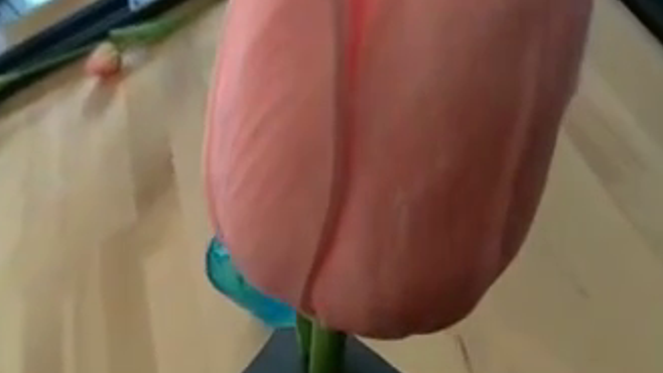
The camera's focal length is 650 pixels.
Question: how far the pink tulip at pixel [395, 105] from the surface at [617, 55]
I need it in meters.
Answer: 0.556m

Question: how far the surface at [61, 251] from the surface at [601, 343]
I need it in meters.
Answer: 0.492m

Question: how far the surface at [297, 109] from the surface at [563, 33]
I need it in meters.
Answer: 0.030m

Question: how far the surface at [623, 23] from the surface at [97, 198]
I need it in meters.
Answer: 0.511m

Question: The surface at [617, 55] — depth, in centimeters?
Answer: 57.7cm

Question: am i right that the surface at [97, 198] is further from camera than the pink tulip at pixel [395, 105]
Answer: yes

